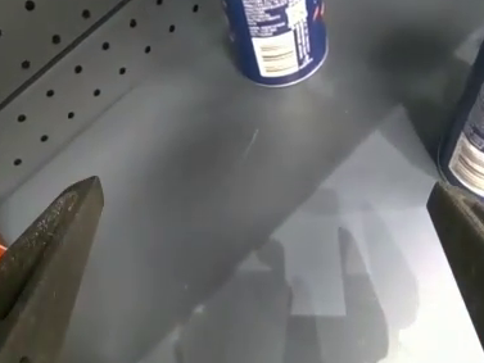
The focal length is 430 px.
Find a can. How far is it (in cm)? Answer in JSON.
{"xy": [274, 8], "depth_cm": 23.0}
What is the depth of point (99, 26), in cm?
27.2
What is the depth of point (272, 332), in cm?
21.8
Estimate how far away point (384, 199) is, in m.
0.237
